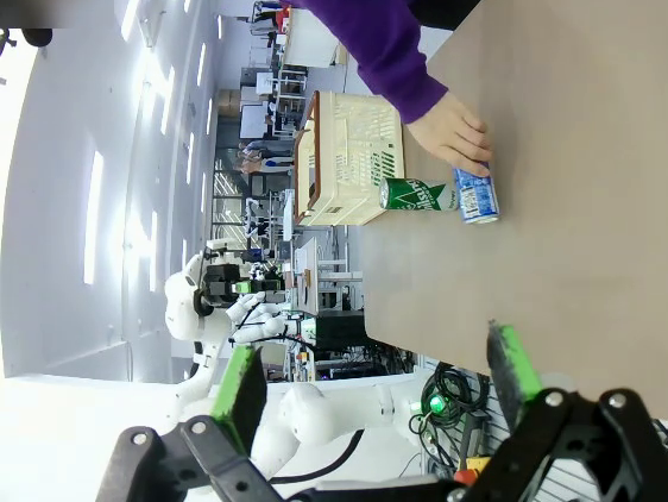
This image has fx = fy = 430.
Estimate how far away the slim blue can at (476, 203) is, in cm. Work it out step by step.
True span ≈ 6.8 cm
Edge pixels: (473, 175), (479, 222)
Apparent span = sqrt((479 - 473)^2 + (222 - 175)^2) = 47 px
Depth = focal length * true span / apparent span = 430 * 6.8 / 47 = 62.2 cm
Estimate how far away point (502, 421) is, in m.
0.786
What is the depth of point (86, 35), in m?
2.293
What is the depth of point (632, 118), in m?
0.377
